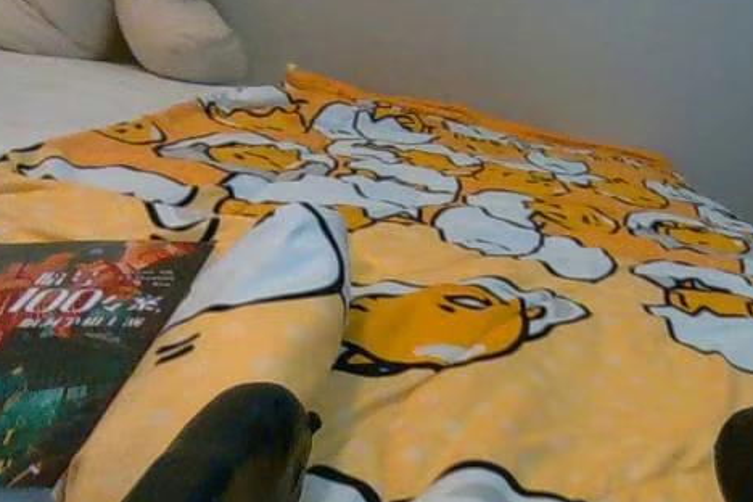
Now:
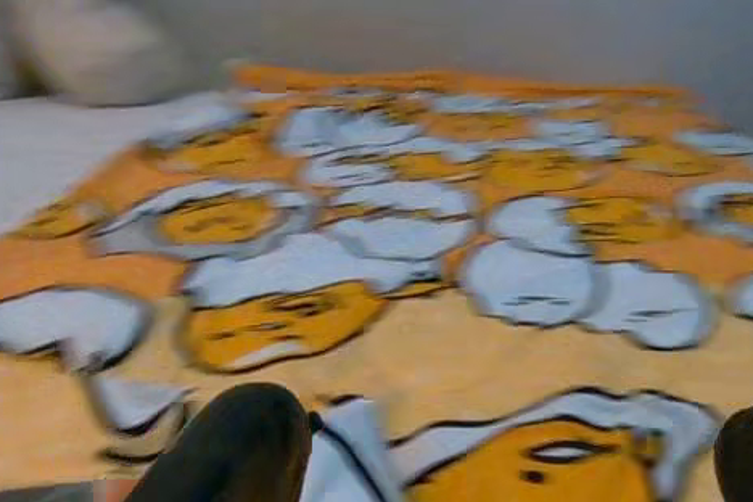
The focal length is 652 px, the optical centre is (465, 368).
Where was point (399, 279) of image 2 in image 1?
[388, 212]
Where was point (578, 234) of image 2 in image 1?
[536, 217]
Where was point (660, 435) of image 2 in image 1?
[542, 309]
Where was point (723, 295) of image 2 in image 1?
[633, 266]
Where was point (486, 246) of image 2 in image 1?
[461, 209]
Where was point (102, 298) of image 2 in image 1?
[161, 178]
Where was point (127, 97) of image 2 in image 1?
[196, 74]
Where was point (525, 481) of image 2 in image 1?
[440, 309]
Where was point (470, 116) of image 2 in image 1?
[478, 139]
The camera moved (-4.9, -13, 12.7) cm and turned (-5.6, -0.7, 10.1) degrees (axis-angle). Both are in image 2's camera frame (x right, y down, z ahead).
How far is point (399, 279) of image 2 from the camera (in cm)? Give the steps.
Match in image 1: (388, 212)
Lens distortion: small
With the camera's turn undone = (388, 212) rotated by (5.6, 0.7, -10.1) degrees = (361, 159)
Parallax in y = 159 - 279 = -120 px
Pixels from centre = 159 - 368 = -209 px
Depth = (focal length * move down - pixels from centre * move ahead) / parallax = (652 * (-13) - (-209) * 12.7) / (-120) = (-8476 - (-2654.3)) / (-120) = -5821.7 / (-120) = 48.5 cm
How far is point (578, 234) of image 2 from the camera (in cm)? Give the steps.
Match in image 1: (536, 217)
Lens distortion: small
With the camera's turn undone = (536, 217) rotated by (5.6, 0.7, -10.1) degrees = (512, 137)
Parallax in y = 137 - 234 = -97 px
Pixels from centre = 137 - 368 = -231 px
Depth = (focal length * move down - pixels from centre * move ahead) / parallax = (652 * (-13) - (-231) * 12.7) / (-97) = (-8476 - (-2933.7)) / (-97) = -5542.3 / (-97) = 57.1 cm
